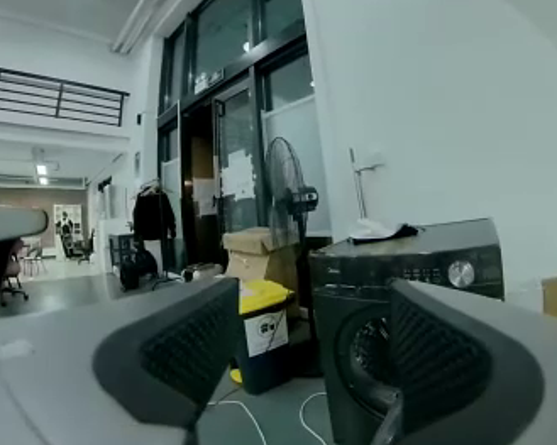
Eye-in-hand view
The extra depth of pixel (119, 75) over the machine at pixel (432, 251) is 4.0 m.
The extra depth of pixel (263, 266) over pixel (254, 305) is 0.6 m.
The extra depth of pixel (131, 247) over pixel (214, 220) is 0.8 m.
The extra depth of pixel (153, 109) over pixel (312, 173) is 2.0 m.
The real-world distance between the machine at pixel (432, 251) and pixel (131, 247) is approximately 4.8 m.
